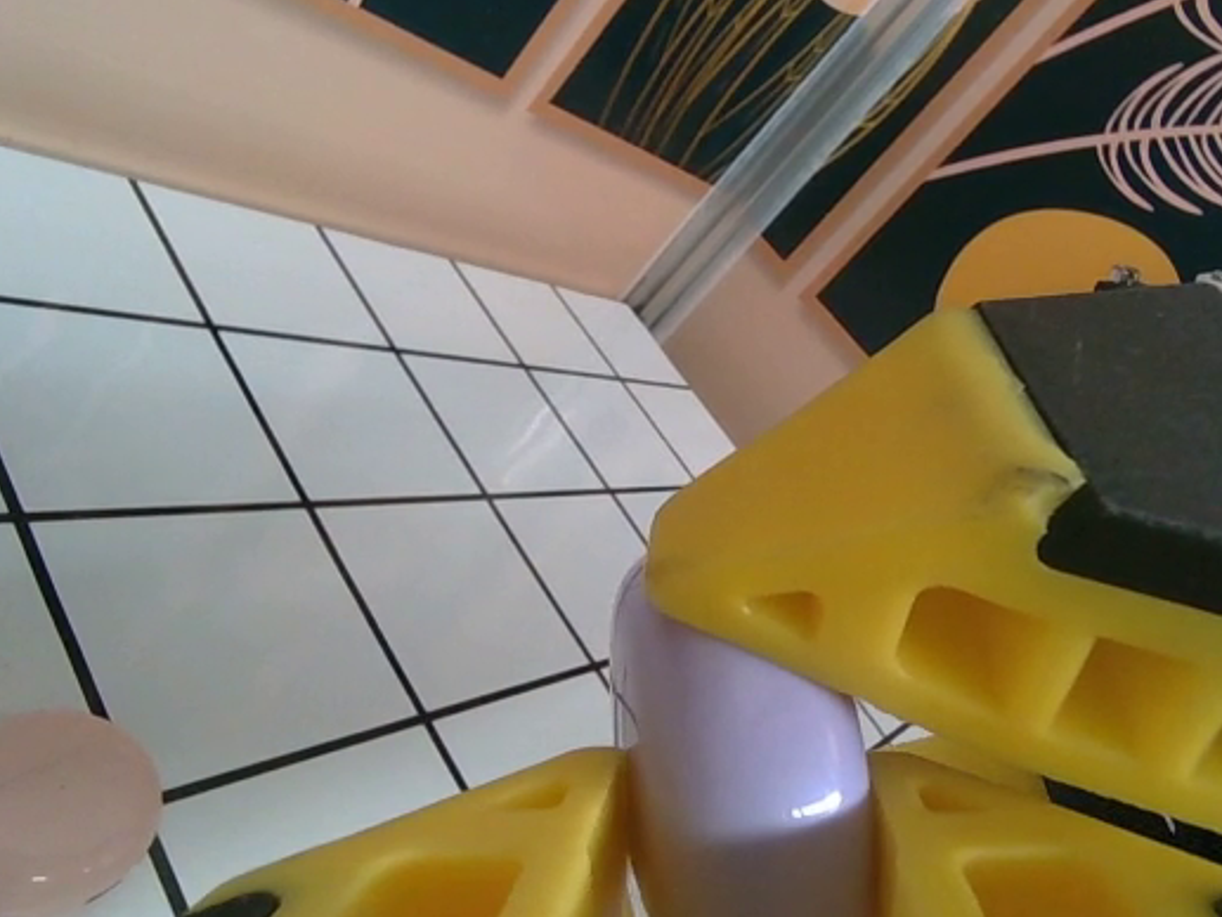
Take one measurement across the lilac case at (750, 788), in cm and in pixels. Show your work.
Real size ≈ 2.0 cm
Edges: (631, 797), (869, 781)
Apparent size = √((869 − 631)² + (797 − 781)²) = 239 px
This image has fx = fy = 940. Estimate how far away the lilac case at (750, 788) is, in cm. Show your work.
Distance = focal length × real size ÷ apparent size = 940 × 2.0 ÷ 239 = 7.9 cm
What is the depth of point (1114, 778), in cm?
7.4
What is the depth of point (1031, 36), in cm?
69.6
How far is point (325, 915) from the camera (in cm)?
6.2
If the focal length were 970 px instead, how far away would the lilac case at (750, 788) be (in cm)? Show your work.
Distance = focal length × real size ÷ apparent size = 970 × 2.0 ÷ 239 = 8.1 cm
